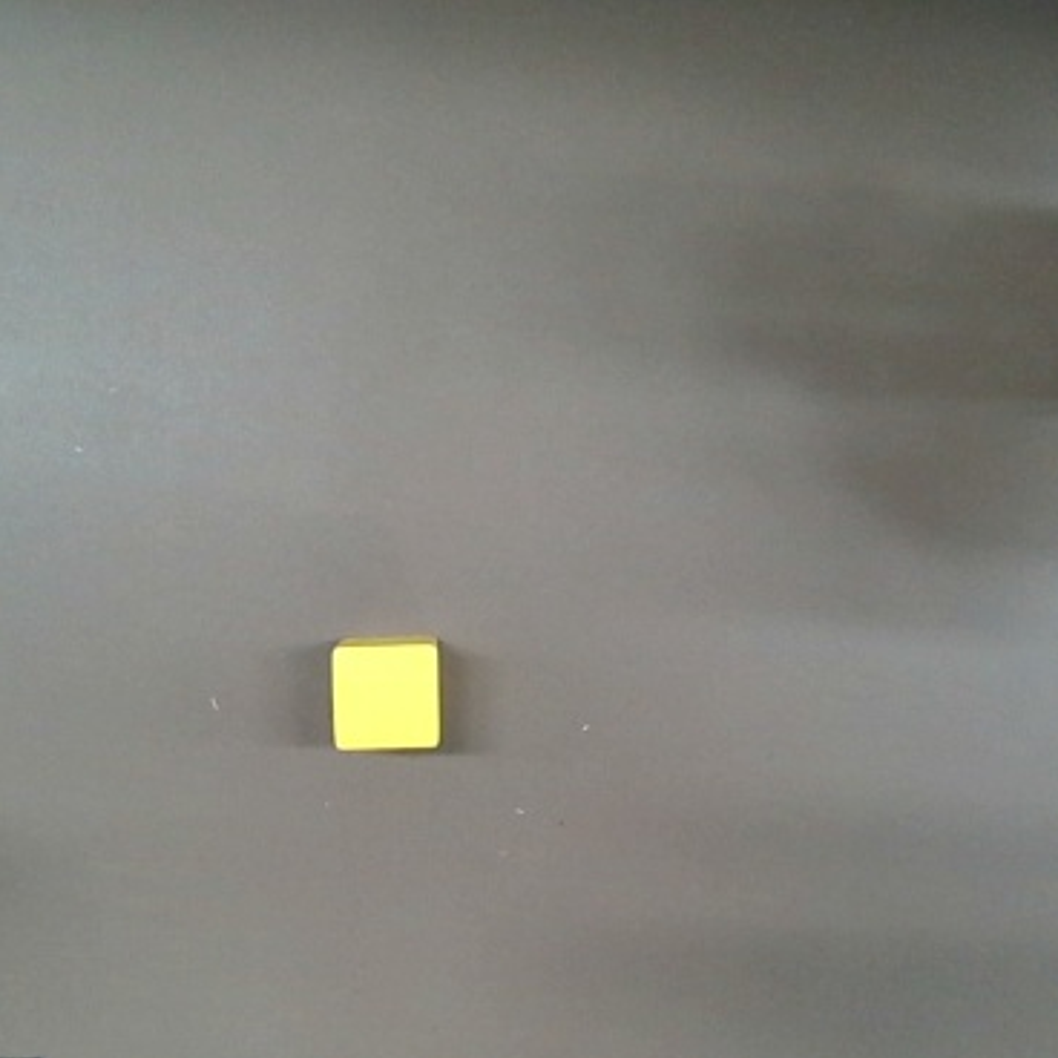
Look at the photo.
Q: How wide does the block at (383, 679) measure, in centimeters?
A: 5.0 centimeters
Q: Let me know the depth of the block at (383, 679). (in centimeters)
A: 52.5 centimeters
